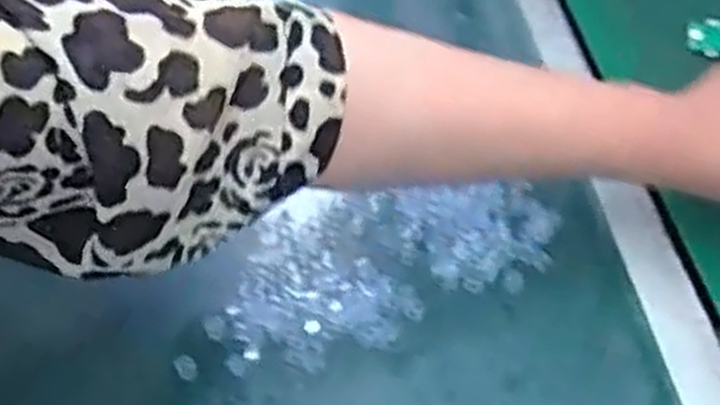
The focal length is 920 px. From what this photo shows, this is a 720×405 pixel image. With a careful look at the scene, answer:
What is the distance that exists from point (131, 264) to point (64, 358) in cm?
9.5

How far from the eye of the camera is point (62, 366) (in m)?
0.44

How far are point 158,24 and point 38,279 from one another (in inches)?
7.08

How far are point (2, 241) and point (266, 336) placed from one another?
0.428 feet

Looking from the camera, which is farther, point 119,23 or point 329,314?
point 329,314

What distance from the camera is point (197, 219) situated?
386 millimetres

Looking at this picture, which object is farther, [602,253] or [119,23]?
[602,253]

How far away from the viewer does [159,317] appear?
1.498ft

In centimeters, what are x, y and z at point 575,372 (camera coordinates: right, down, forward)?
(10.4, 8.2, 43.8)

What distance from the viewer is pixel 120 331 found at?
0.45 metres

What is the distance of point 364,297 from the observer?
467 millimetres

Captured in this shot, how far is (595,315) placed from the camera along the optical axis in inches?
17.99

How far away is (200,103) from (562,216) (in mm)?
227

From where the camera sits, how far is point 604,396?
42.7 centimetres

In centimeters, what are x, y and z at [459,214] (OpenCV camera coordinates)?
(5.4, 0.6, 49.9)

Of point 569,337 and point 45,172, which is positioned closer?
point 45,172

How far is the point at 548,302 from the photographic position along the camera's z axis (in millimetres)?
465

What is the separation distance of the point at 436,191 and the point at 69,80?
247 mm

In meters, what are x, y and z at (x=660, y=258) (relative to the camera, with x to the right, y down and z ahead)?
(0.161, 0.030, 0.488)

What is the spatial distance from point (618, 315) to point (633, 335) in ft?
0.04

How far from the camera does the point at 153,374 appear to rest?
441 mm
